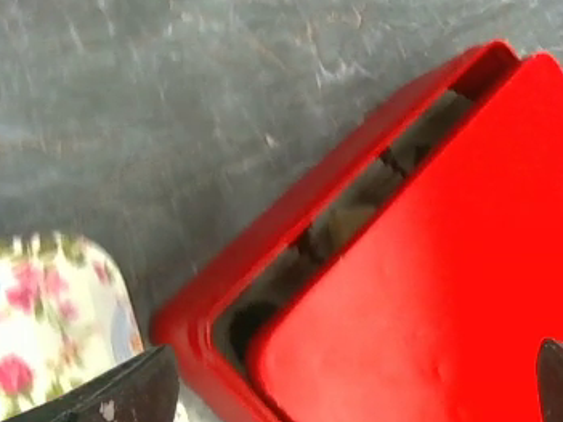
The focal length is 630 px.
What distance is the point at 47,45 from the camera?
0.264 m

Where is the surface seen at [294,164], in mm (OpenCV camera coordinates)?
(7, -21, 301)

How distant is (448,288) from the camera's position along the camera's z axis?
237 millimetres

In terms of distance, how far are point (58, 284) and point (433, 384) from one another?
0.478 feet

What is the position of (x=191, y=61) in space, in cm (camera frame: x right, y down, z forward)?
(-3.8, -6.4, 28.8)

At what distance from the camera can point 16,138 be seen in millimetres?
253

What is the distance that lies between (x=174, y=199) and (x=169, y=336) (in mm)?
65

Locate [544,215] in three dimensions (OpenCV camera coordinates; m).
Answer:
(0.116, 0.002, 0.266)

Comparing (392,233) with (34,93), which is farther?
(34,93)

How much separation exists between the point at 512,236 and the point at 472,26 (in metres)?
0.163

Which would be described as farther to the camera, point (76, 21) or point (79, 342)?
point (76, 21)

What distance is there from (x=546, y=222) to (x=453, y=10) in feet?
0.505

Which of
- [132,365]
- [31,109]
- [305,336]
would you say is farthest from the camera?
[31,109]

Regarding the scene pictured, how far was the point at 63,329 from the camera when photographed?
243mm

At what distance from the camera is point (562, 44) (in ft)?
1.316

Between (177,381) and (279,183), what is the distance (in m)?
0.156

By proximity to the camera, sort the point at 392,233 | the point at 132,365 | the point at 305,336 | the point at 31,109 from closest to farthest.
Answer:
the point at 132,365 < the point at 305,336 < the point at 392,233 < the point at 31,109

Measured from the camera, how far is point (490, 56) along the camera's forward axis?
28.0 cm

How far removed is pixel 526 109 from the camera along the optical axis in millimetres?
270

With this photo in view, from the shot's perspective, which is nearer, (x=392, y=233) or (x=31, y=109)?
(x=392, y=233)

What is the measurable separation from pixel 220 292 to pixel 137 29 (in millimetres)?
125

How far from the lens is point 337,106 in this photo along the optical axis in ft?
1.040

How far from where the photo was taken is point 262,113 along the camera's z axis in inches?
11.75
